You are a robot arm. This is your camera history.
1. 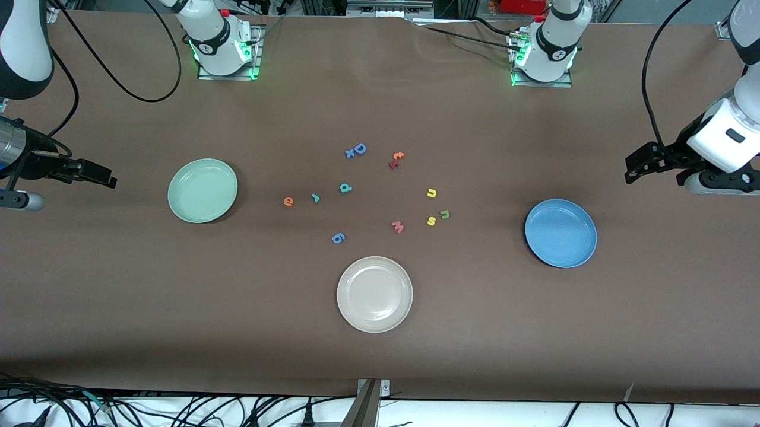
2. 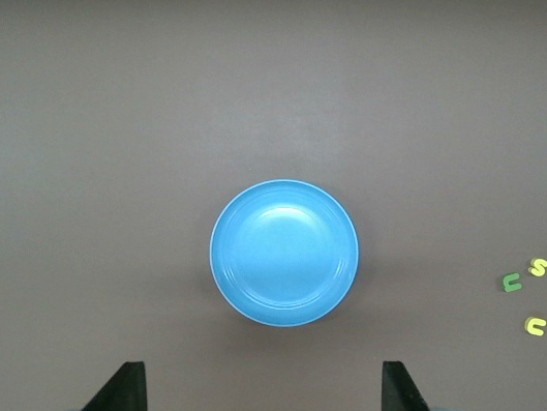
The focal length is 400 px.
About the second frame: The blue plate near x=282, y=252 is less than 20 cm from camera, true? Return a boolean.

false

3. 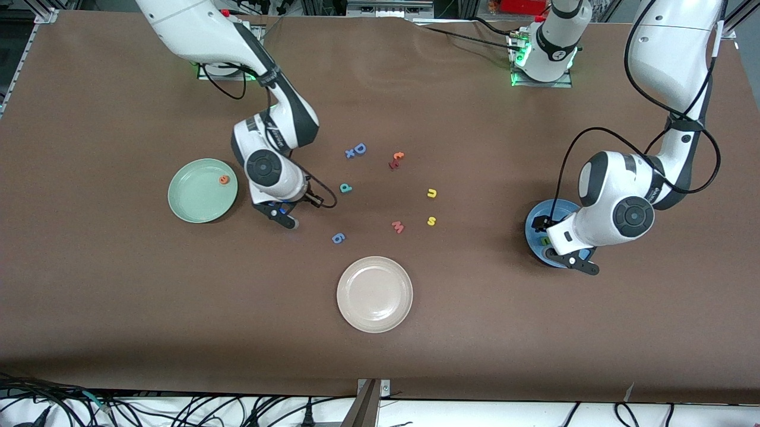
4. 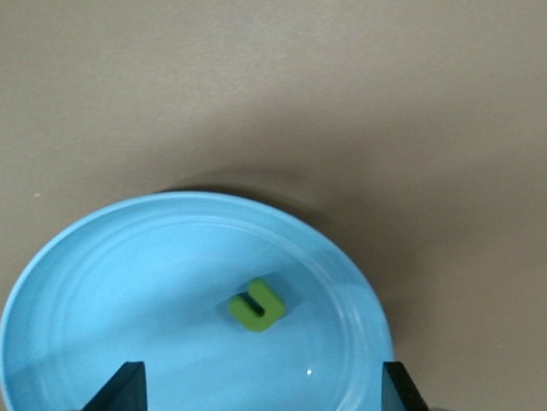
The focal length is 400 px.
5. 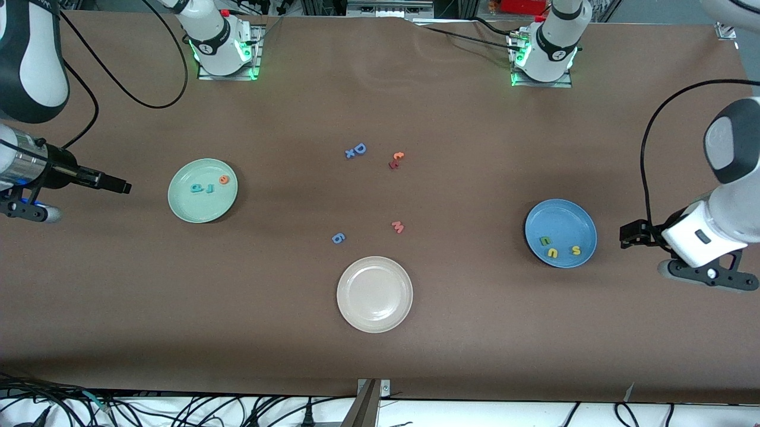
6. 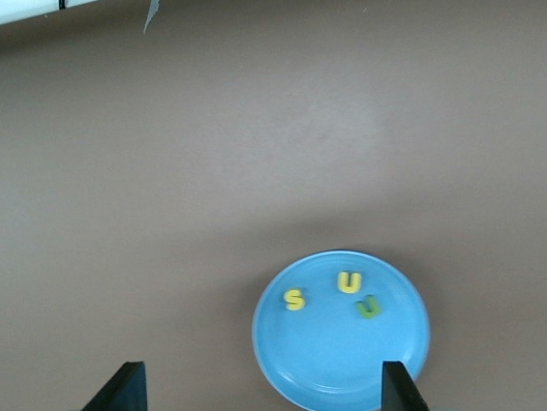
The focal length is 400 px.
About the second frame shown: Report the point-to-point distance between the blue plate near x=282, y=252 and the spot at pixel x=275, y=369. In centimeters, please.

16.9 cm

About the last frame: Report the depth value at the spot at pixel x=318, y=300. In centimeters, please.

46.4 cm

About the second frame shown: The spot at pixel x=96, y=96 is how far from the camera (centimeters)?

55.8 cm

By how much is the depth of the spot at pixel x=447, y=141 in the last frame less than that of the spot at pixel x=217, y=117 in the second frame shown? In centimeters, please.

11.2 cm

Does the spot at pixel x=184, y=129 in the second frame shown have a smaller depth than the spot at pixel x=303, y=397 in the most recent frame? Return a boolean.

false

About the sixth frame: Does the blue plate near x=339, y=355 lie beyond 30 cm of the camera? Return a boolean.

true

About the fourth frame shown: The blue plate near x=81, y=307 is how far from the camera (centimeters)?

21.0 cm

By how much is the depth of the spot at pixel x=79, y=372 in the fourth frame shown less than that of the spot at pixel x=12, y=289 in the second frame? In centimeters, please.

35.6 cm

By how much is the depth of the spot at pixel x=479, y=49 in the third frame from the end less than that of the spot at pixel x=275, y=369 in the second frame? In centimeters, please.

37.5 cm

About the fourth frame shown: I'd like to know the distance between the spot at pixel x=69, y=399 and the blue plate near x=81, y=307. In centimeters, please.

5.3 cm

